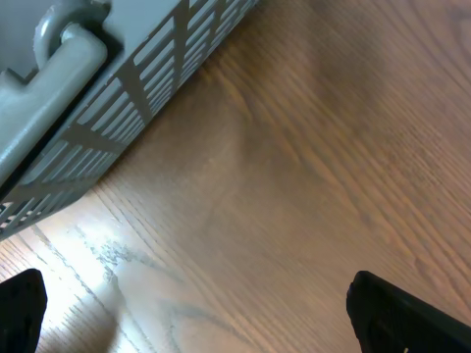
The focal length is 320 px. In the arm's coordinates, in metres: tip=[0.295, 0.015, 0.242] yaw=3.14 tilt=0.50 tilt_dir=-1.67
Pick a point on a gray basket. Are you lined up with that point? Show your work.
Gray basket: pixel (95, 92)
Where the gripper would land: (181, 218)
Error right in the picture ≈ -0.036 m
Error up in the picture ≈ 0.068 m
Picture right, in the arm's axes = (cos(yaw), sin(yaw)) = (cos(3.14), sin(3.14)) = (-1.000, 0.002)
Picture up, in the arm's axes = (-sin(yaw), cos(yaw)) = (-0.002, -1.000)
Move = error right × picture right + error up × picture up = -0.036 × (-1.000, 0.002) + 0.068 × (-0.002, -1.000) = (0.036, -0.068) m
New position = tip + move = (0.295, 0.015) + (0.036, -0.068) = (0.331, -0.053) m
Distance to move = √(0.036² + (-0.068)²) = 0.077 m
Lined up (within 0.02 m)? 0.077 ≥ 0.02, so no
